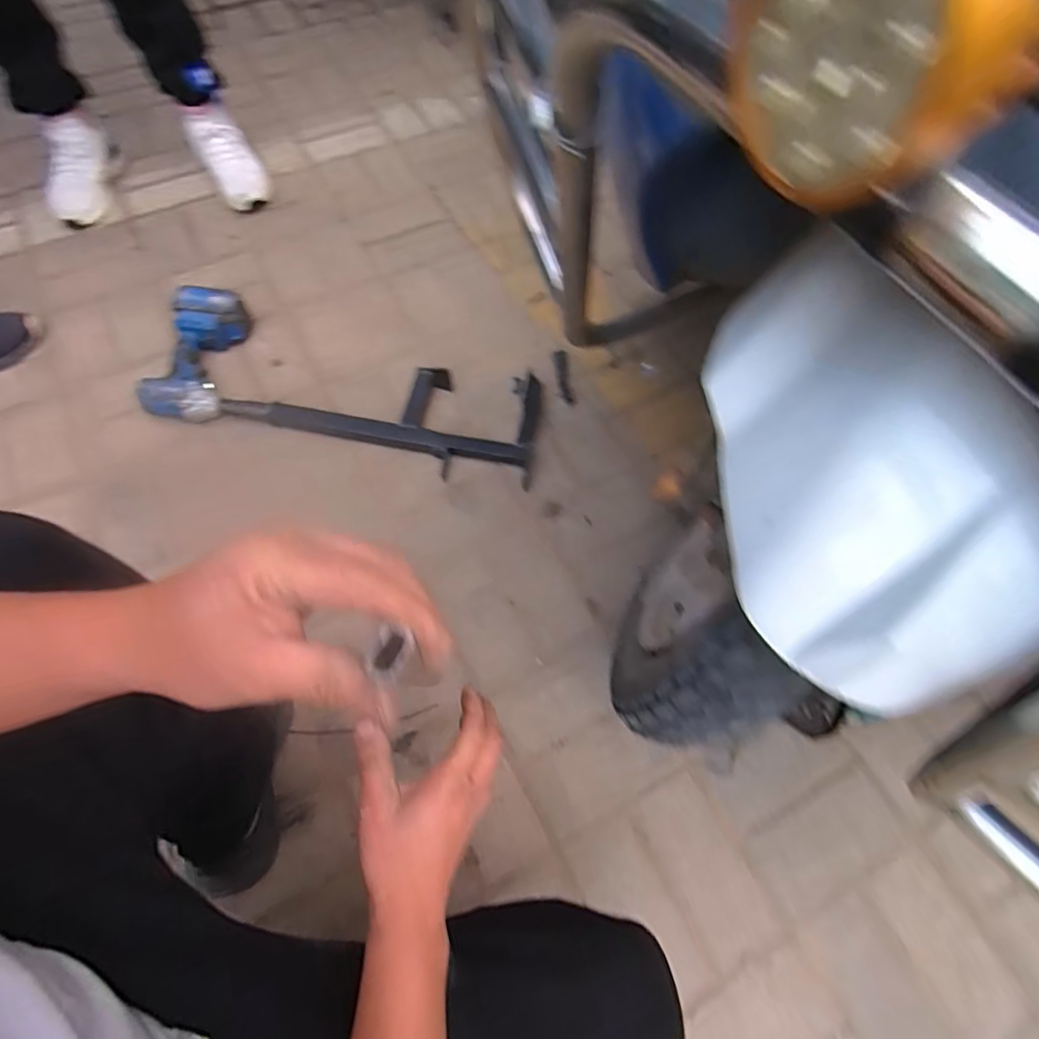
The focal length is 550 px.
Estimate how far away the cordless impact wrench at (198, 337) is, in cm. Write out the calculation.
Edges: (222, 288), (172, 419)
Real size across the view ~ 23.8 cm
Apparent size = sqrt((222 - 172)**2 + (419 - 288)**2) = 140 px
Distance = focal length * real size / apparent size = 550 * 23.8 / 140 = 93.5 cm
